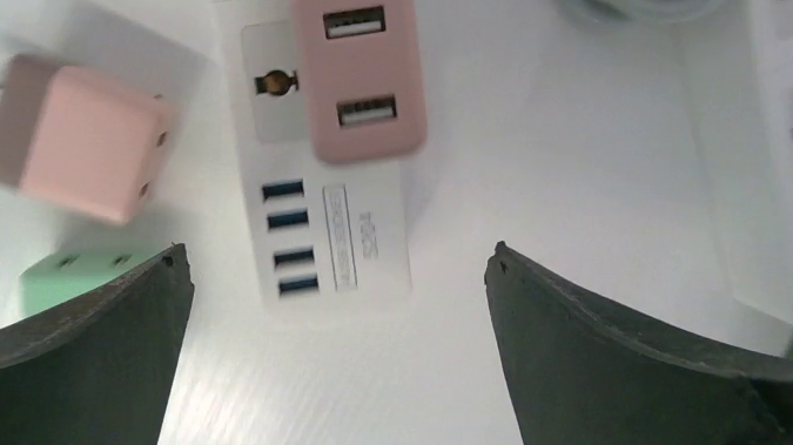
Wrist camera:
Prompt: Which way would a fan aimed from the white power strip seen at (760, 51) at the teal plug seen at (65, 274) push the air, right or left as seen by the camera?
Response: left

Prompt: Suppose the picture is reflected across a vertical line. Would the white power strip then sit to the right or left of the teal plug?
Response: left

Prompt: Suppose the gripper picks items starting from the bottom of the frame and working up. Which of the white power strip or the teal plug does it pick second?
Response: the white power strip

